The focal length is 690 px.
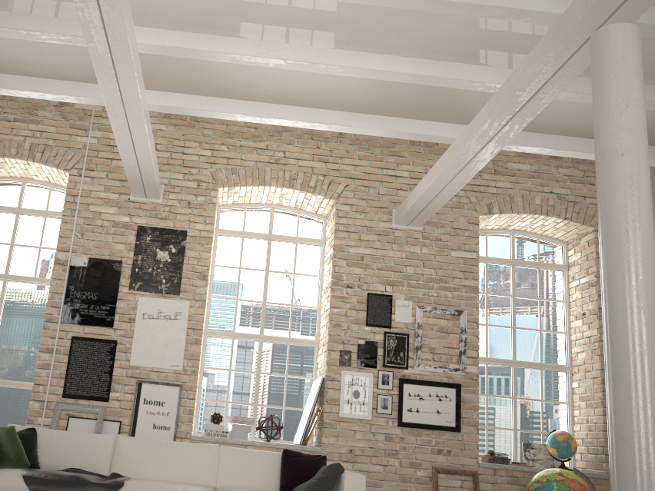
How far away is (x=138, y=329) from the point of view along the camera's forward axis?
751cm

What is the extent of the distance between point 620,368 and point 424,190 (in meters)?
4.14

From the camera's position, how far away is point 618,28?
3743 millimetres

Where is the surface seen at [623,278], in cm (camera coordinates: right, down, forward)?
(137, 16, 339)

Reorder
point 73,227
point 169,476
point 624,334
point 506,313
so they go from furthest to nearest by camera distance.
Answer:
point 506,313, point 73,227, point 169,476, point 624,334

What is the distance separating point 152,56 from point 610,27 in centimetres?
498

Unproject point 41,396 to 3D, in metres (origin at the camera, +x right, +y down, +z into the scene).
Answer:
(-3.11, 1.64, 7.16)

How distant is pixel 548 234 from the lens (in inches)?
368

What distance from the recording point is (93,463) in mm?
5833

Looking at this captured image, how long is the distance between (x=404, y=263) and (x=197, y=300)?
8.18 ft

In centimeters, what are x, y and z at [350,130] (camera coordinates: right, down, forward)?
(24, -122, 733)

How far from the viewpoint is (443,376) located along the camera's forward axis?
8.01 meters

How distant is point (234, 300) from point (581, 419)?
14.5 ft

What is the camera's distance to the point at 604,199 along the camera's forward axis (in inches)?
140

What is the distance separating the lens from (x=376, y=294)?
26.6 ft

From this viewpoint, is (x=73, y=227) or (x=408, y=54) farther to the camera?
(x=73, y=227)

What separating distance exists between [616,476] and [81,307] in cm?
587

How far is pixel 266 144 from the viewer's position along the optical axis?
8399mm

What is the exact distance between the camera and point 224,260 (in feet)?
28.3

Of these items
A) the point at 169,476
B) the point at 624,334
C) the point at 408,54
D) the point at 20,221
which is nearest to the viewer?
the point at 624,334

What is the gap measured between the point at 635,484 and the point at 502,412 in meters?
5.75

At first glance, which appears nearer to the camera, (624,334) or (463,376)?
(624,334)

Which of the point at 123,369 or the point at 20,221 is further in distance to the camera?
the point at 20,221
